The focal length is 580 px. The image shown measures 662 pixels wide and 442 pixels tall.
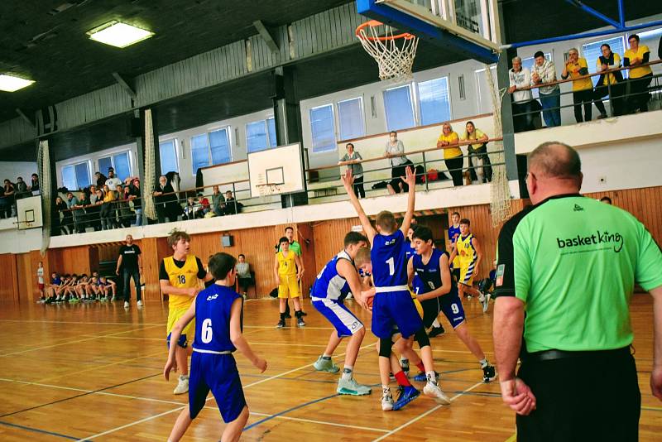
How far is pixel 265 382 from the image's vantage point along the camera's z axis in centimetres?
691

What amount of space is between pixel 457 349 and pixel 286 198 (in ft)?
33.7

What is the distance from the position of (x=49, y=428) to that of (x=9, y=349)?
263 inches

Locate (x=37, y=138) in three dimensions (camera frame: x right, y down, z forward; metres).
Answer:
(-12.12, -3.40, 23.88)

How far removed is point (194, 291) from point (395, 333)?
7.33 feet

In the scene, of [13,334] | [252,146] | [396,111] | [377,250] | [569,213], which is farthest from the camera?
[252,146]

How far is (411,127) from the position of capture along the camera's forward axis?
20.4m

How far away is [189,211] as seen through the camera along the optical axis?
69.6ft

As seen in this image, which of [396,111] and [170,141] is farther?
[170,141]

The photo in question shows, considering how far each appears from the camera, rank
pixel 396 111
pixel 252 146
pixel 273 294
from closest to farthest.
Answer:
pixel 273 294, pixel 396 111, pixel 252 146

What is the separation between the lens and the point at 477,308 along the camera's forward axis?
1196 centimetres

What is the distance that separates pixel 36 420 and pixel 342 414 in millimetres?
3283

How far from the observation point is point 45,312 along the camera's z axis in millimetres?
19438

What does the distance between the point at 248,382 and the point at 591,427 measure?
5.32 m

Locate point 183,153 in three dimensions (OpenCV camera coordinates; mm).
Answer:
(-6906, -3153, 27016)

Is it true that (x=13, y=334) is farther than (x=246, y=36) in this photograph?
No

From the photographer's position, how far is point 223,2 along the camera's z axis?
15125mm

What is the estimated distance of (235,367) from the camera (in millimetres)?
4168

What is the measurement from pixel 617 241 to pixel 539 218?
325 mm

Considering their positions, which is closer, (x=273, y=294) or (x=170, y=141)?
(x=273, y=294)

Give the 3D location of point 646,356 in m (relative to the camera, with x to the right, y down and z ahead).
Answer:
(3.60, 1.54, 6.59)

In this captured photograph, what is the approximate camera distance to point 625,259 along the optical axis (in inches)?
91.1

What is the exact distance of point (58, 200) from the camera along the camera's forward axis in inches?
942
